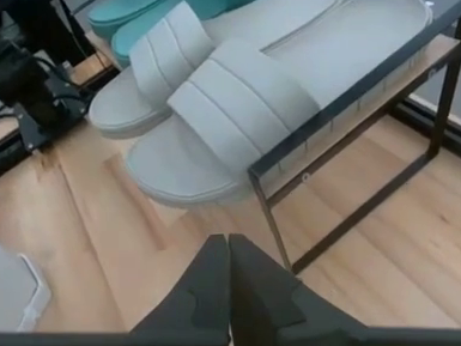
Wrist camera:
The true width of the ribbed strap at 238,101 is 6.9 cm.
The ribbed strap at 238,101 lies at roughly 26.2 cm from the camera.
